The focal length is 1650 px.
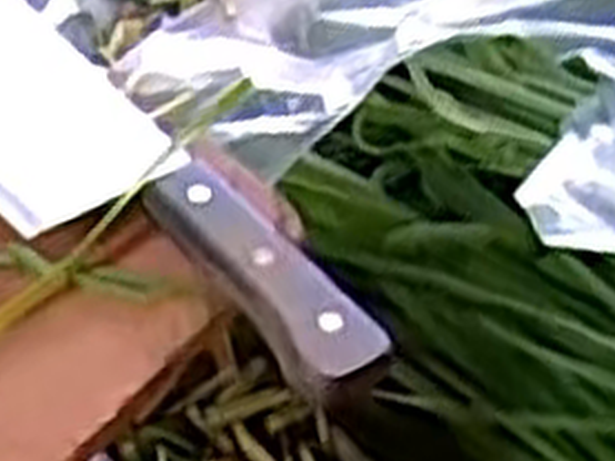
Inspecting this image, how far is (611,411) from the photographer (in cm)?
65.4

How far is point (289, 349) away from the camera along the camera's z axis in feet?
1.63

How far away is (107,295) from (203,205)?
42 mm

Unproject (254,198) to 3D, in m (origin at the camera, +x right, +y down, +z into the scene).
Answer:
(-0.018, -0.011, 0.557)

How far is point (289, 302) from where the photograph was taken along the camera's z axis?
506 mm

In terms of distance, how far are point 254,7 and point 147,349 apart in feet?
0.89

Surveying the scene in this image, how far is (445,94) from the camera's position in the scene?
716 millimetres

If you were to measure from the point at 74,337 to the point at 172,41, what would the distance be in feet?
0.86

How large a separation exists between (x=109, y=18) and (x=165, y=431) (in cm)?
20.9

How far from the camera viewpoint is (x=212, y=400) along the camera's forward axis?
2.261 feet

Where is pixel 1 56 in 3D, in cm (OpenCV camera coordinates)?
(-10.9, -6.3, 58.6)

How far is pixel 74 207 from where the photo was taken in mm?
534

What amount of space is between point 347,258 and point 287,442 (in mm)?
81

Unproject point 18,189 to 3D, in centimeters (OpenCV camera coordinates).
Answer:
(-9.5, -1.4, 53.8)

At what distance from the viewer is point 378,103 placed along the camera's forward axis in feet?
2.43

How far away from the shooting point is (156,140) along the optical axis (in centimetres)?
55.7

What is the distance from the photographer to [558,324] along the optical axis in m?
0.67
